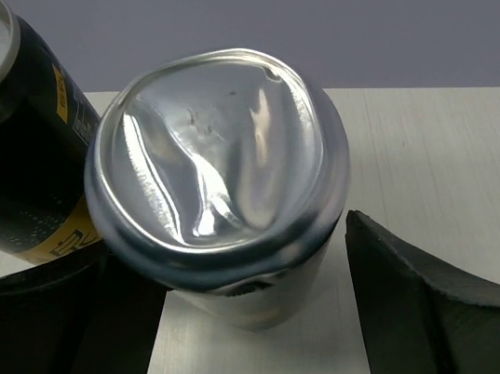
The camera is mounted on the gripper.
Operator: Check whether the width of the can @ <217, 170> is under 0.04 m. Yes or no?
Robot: no
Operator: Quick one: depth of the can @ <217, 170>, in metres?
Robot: 0.093
